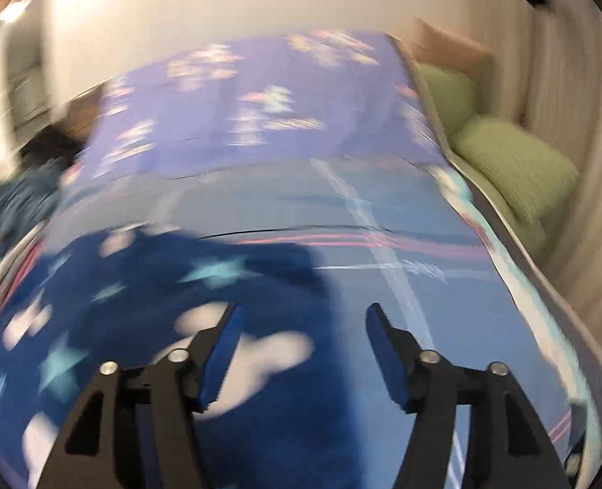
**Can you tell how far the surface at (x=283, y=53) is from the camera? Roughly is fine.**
It's about 86 centimeters away.

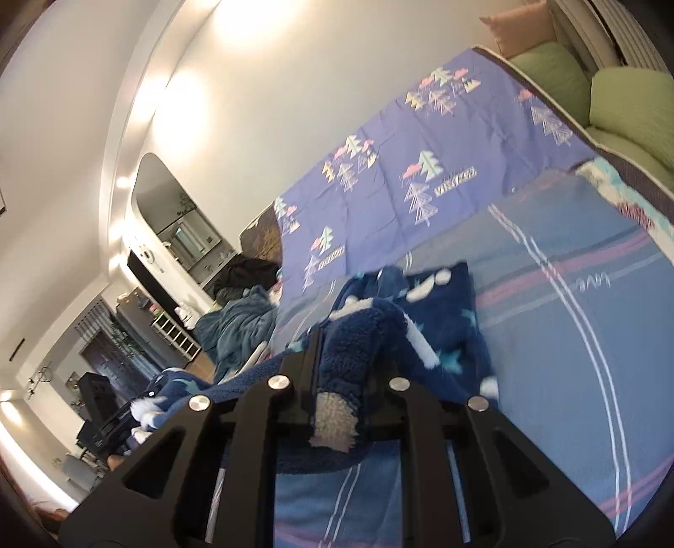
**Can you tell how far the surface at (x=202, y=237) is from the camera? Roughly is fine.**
It's about 403 centimeters away.

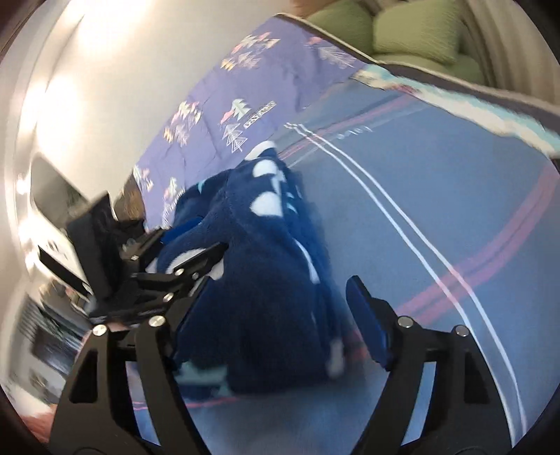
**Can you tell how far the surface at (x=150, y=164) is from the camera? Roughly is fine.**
It's about 127 centimeters away.

